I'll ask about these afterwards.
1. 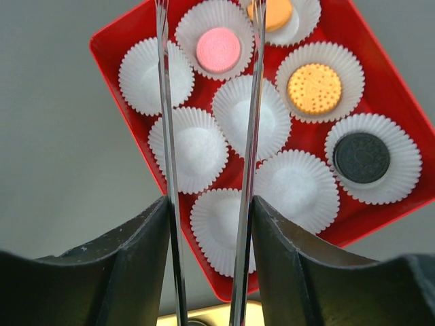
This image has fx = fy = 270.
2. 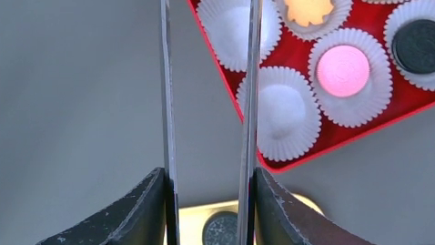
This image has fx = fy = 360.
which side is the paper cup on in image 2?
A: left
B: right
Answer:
B
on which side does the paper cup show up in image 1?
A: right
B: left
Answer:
B
